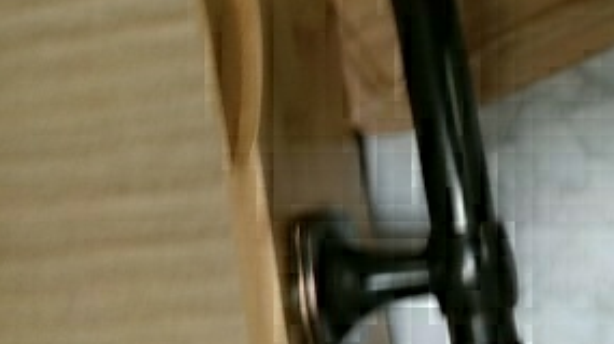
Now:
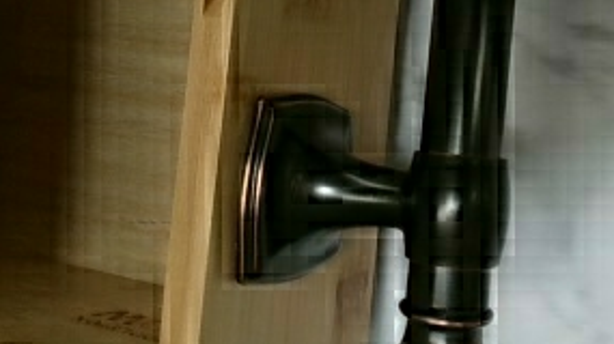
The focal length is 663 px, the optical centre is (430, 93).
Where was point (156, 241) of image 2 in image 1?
out of view
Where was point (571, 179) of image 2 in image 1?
hidden
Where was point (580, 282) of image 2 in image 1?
hidden
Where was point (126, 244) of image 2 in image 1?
out of view
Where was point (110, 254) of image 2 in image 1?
out of view
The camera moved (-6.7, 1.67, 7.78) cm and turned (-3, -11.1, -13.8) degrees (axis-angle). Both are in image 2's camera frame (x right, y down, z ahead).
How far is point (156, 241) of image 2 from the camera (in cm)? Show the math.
In image 1: out of view, so can't triangulate
Depth ≈ 28.5 cm
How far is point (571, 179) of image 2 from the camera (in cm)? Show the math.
In image 1: hidden, so can't triangulate
Depth ≈ 23.5 cm
